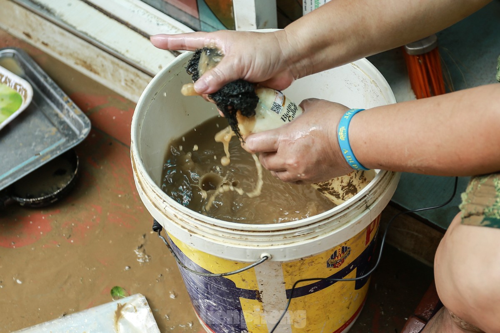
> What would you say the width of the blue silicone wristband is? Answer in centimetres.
1.2
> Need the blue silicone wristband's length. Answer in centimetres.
6.5
